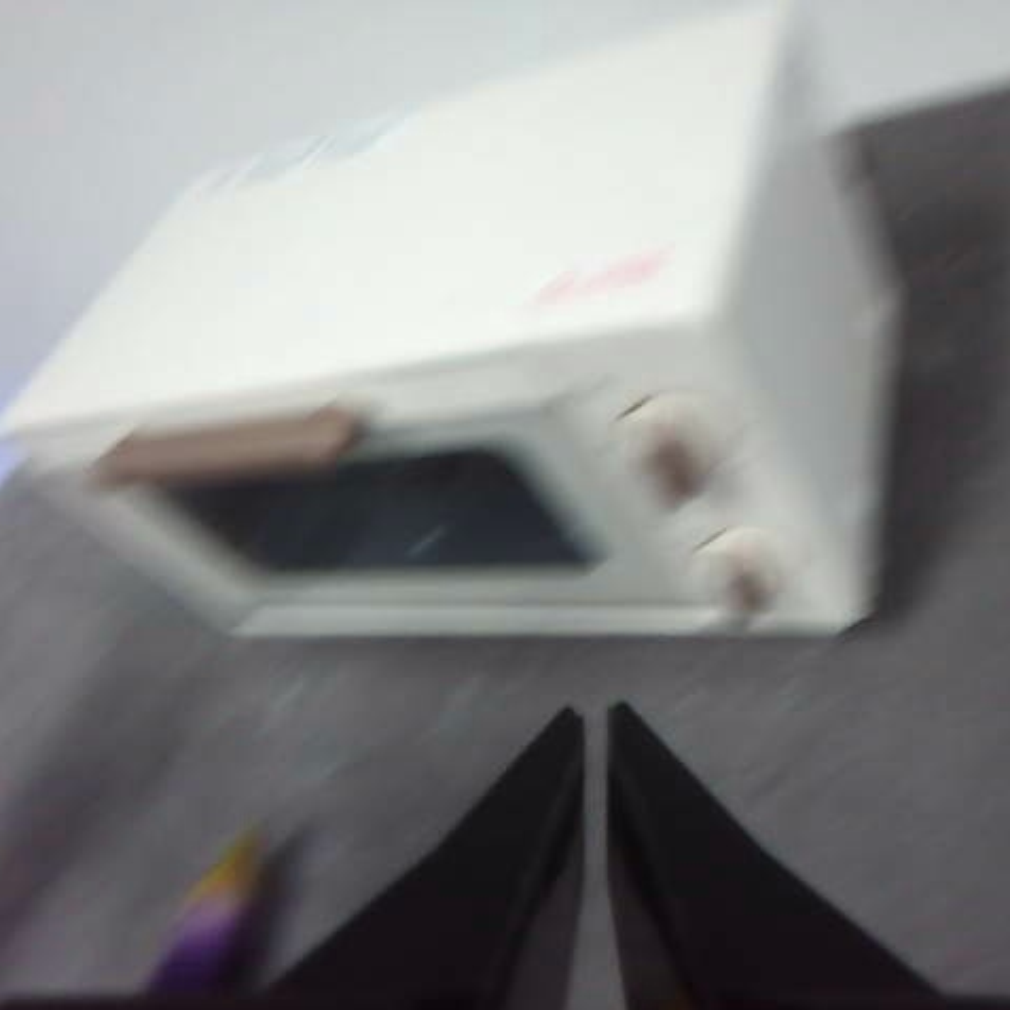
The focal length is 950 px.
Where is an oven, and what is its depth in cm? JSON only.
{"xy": [492, 405], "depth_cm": 33.3}
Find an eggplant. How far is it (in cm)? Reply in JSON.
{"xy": [217, 932], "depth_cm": 43.7}
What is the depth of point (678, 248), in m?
0.295
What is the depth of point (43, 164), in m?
0.840
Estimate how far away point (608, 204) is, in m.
0.332
